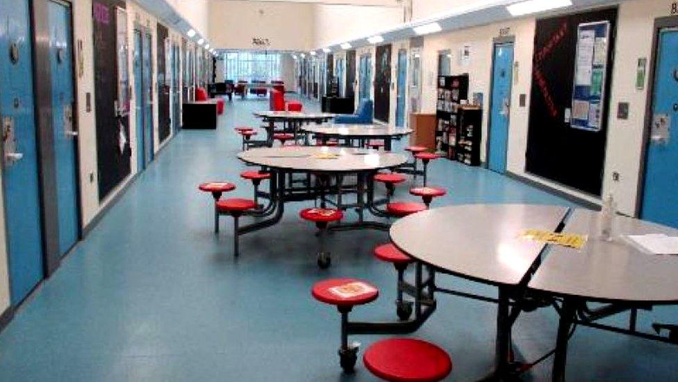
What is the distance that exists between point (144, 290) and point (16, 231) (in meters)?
0.89

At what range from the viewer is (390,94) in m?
16.7

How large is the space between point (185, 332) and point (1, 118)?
156 cm

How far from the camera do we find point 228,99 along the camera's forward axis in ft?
99.6

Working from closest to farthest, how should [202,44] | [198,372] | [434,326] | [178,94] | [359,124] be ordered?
[198,372]
[434,326]
[359,124]
[178,94]
[202,44]

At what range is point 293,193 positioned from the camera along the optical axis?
661 cm

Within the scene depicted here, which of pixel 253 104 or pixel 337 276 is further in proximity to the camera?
pixel 253 104

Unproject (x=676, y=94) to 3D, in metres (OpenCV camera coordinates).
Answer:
(3.08, -0.88, 5.94)

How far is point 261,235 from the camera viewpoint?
19.2ft

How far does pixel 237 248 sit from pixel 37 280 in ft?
4.98

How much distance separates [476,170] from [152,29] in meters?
5.61

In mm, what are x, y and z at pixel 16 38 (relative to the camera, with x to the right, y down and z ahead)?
(-1945, -917, 3922)

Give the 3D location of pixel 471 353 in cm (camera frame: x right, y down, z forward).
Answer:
(70, 86, 344)

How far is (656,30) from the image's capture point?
6.24 metres

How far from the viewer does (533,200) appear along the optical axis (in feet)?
25.5

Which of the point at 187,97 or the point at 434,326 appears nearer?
the point at 434,326

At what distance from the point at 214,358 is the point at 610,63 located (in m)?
5.66

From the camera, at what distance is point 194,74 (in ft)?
68.7

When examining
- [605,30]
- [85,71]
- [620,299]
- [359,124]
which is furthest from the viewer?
[359,124]

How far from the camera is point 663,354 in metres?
3.48

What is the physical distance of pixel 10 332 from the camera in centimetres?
359

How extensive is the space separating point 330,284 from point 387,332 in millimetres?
387

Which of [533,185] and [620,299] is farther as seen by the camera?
[533,185]
